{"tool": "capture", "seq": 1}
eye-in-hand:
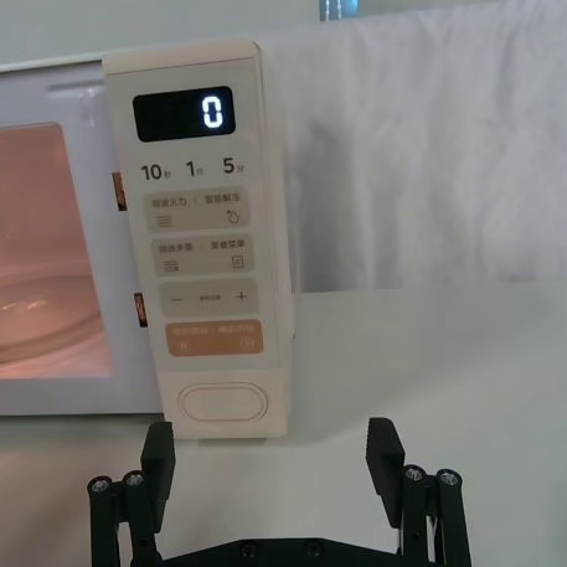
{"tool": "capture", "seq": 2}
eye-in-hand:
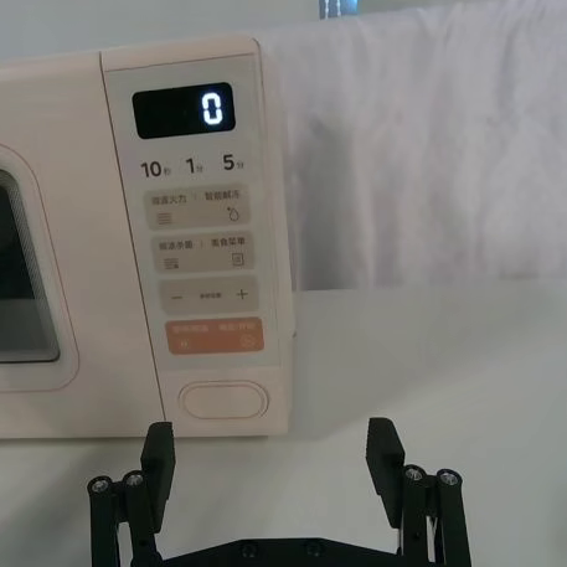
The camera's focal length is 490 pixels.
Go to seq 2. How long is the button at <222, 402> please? Around 0.058 m
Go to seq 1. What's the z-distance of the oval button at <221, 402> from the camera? Around 0.313 m
